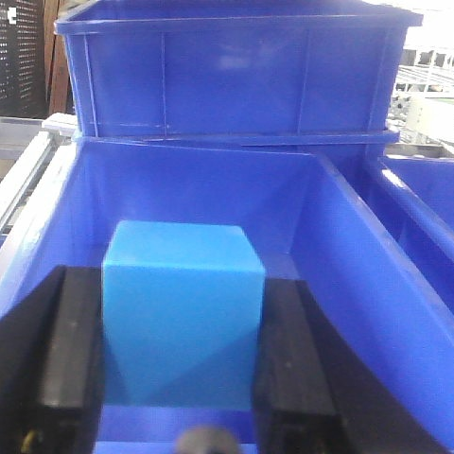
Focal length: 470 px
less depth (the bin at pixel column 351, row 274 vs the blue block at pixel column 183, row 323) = The blue block
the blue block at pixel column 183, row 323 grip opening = 3.4 centimetres
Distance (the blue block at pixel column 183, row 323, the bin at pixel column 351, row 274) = 45.4 centimetres
